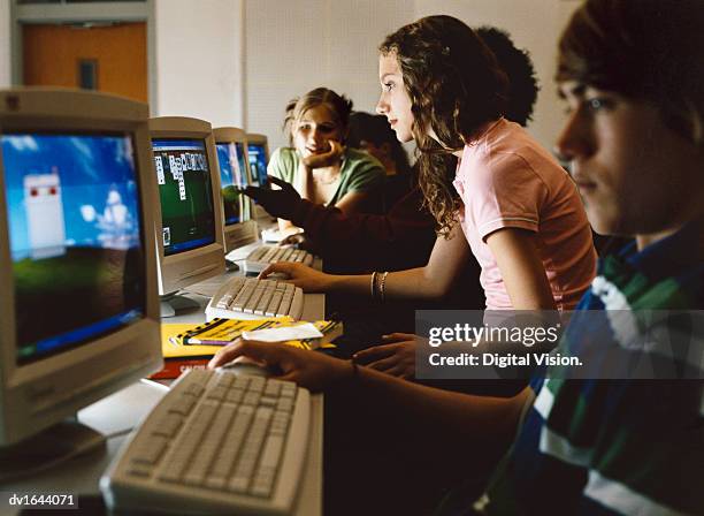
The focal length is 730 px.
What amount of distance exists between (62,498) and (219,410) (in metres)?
0.20

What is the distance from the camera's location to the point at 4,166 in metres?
0.79

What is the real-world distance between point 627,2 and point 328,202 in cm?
301

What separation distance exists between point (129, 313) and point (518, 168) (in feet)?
2.88

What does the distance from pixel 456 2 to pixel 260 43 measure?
1.39 m

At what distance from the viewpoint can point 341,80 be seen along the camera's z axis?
5.11 meters

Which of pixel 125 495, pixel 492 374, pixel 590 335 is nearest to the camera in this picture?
pixel 125 495

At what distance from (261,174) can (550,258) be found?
2031mm

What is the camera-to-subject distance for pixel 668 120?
2.51 ft

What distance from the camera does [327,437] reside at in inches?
66.3

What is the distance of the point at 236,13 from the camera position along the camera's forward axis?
506 cm

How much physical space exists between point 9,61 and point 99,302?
4.94m

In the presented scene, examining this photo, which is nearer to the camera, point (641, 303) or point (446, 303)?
point (641, 303)

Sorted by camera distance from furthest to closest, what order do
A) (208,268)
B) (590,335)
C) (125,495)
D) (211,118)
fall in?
(211,118)
(208,268)
(590,335)
(125,495)

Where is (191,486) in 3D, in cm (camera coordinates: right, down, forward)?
(-16, 22, 71)

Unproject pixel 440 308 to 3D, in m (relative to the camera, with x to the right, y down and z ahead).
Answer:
(0.27, 0.15, 2.22)

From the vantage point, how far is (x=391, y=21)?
5066mm

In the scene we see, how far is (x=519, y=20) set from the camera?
16.4 feet

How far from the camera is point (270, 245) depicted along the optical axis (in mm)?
2980

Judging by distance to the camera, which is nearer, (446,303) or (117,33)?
(446,303)

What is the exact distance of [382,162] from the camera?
4270 millimetres

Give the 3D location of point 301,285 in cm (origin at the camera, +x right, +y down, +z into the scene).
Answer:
(-14, 8, 210)
